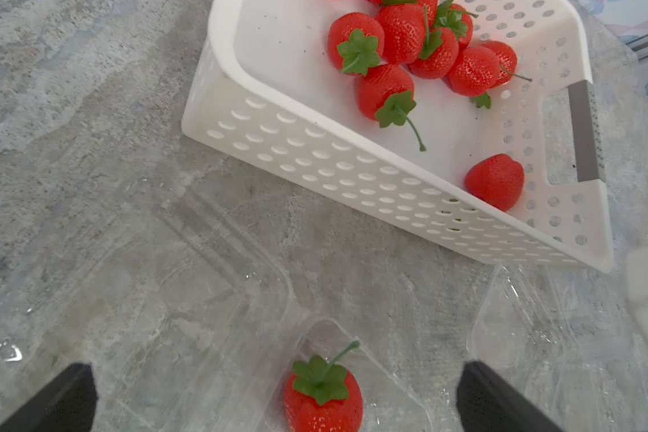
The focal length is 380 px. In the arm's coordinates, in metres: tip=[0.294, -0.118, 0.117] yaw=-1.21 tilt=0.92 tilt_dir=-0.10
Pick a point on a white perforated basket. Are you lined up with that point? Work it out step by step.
White perforated basket: pixel (331, 166)
Going straight down, the gripper lands at: (167, 338)
Offset right in the image ≈ 0.061 m
Offset up in the image ≈ 0.075 m
Image right, in the arm's axes = (cos(yaw), sin(yaw)) = (cos(-1.21), sin(-1.21)) = (0.353, -0.936)
Image up, in the arm's axes = (-sin(yaw), cos(yaw)) = (0.936, 0.353)
Move = offset right × image right + offset up × image up = 0.061 × (0.353, -0.936) + 0.075 × (0.936, 0.353) = (0.092, -0.031) m
Goal = tip + move = (0.294, -0.118) + (0.092, -0.031) = (0.386, -0.149) m
Distance to move = √(0.092² + (-0.031)²) = 0.097 m
Lined up (within 0.02 m)? 0.097 ≥ 0.02, so no
